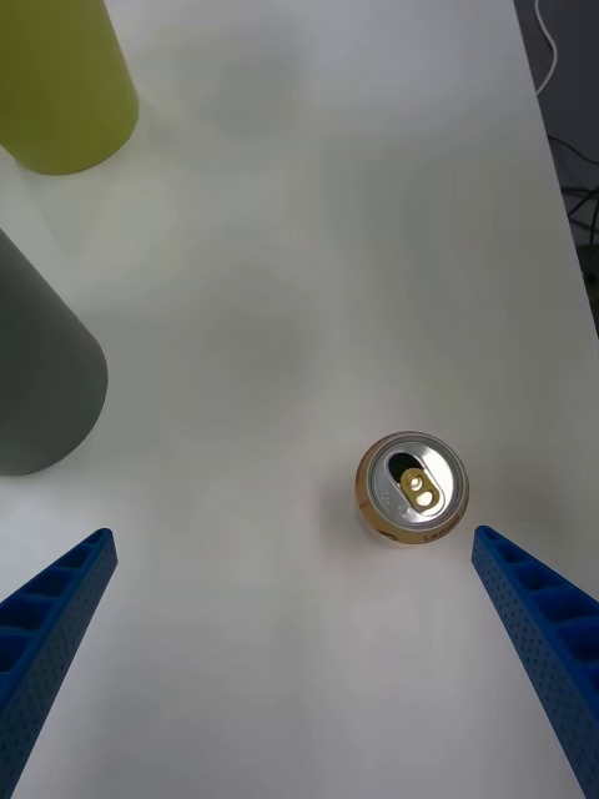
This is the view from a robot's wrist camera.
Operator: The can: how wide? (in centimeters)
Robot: 6.3 cm
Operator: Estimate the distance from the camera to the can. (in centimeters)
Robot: 27.6 cm
